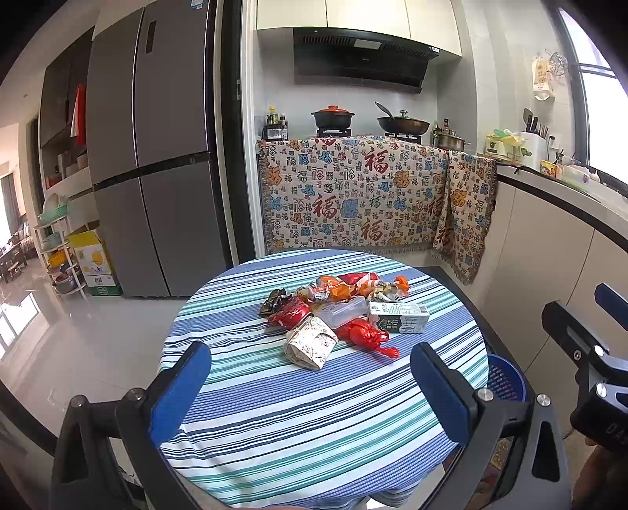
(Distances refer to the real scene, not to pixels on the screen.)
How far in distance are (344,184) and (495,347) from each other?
1073 millimetres

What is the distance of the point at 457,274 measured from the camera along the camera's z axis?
1.124m

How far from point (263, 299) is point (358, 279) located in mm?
224

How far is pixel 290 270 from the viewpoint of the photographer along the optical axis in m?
0.678

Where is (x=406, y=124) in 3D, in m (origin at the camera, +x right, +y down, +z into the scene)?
(0.560, -0.831, 1.124)

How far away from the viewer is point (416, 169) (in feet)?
3.479

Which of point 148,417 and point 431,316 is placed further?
point 431,316

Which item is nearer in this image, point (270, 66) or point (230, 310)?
point (230, 310)

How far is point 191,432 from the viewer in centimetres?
26.4

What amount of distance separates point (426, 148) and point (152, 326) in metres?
1.824

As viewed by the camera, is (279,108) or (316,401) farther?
(279,108)

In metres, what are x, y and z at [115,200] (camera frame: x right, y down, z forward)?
(-1.133, -0.402, 1.034)

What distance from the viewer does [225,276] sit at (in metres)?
0.649

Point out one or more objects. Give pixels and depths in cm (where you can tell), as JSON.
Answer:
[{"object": "round striped table", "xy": [298, 424], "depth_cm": 29.1}, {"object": "crumpled red wrapper", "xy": [363, 336], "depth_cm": 40.5}, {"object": "clear plastic bottle", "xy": [340, 313]}, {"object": "patterned paper packet", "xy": [311, 342], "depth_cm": 39.1}, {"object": "white-and-green carton", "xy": [397, 319], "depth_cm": 43.3}, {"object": "grey fridge", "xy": [157, 157], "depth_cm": 95.5}]

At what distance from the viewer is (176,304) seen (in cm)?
140.0

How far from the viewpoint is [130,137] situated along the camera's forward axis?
879 millimetres

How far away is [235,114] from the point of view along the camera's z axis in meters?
0.865

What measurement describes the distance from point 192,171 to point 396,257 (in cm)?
118.9
